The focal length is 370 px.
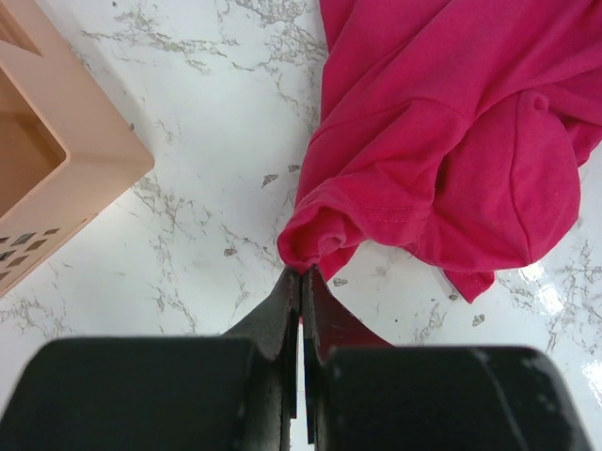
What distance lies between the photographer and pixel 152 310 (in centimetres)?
29.4

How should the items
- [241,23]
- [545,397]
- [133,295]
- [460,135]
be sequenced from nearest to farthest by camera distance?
1. [545,397]
2. [460,135]
3. [241,23]
4. [133,295]

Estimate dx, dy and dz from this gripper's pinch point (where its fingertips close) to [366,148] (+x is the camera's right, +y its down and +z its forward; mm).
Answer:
(37, -64, 65)

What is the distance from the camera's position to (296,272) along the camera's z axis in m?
0.13

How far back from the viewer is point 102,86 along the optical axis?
0.901 ft

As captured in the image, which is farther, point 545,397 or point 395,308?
point 395,308

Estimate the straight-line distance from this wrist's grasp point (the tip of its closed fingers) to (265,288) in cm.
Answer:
13.8

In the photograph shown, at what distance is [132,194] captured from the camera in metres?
0.28

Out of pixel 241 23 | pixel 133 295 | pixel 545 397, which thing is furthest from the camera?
pixel 133 295

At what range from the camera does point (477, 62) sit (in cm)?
19.5

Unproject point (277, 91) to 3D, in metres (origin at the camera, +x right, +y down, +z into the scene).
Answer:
(-0.020, -0.096, 0.261)

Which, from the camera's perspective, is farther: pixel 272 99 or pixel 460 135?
pixel 272 99

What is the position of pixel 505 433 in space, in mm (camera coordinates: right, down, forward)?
(16, 16, 29)

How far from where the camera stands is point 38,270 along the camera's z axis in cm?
30.0

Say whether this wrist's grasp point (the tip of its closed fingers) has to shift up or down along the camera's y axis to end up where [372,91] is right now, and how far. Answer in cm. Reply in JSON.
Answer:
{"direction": "up", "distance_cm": 9.7}

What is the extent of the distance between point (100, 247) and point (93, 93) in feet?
0.38

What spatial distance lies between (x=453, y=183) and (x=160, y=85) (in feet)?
0.71

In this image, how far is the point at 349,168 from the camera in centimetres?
22.0

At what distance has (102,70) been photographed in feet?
0.90

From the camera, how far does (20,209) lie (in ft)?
0.66

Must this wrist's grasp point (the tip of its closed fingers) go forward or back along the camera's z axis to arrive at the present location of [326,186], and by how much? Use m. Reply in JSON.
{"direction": "forward", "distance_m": 0.050}

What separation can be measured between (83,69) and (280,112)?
15.0cm

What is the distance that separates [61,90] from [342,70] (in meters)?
0.17

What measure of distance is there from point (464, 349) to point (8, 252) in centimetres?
30.4

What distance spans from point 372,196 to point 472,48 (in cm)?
9.5

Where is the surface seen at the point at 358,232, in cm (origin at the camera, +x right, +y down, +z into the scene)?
(2.7, 0.3, 19.0)

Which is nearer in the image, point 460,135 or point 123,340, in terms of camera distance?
point 123,340
